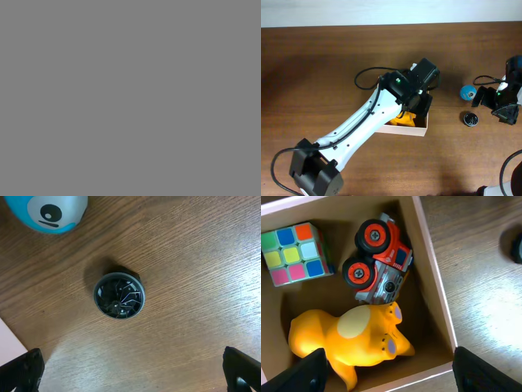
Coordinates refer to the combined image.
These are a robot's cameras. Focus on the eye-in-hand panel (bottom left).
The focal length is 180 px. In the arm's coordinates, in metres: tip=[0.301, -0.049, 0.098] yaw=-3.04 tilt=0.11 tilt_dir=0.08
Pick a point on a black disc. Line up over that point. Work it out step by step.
Black disc: at (118, 296)
Spot straight below the gripper: (138, 293)
Error right in the picture ≈ -0.020 m
Error up in the picture ≈ -0.004 m
Picture right, in the arm's axes = (cos(yaw), sin(yaw)) = (cos(-3.04), sin(-3.04)) = (-0.995, -0.101)
Picture up, in the arm's axes = (-sin(yaw), cos(yaw)) = (0.101, -0.995)
Move = error right · picture right + error up · picture up = -0.020 · (-0.995, -0.101) + (-0.004) · (0.101, -0.995) = (0.019, 0.006) m
Target = tip + move = (0.301, -0.049) + (0.019, 0.006) = (0.320, -0.043) m
Length of the move = √(0.019² + 0.006²) = 0.01992 m
Lined up before moving (within 0.02 m)? 0.01992 < 0.02, so yes
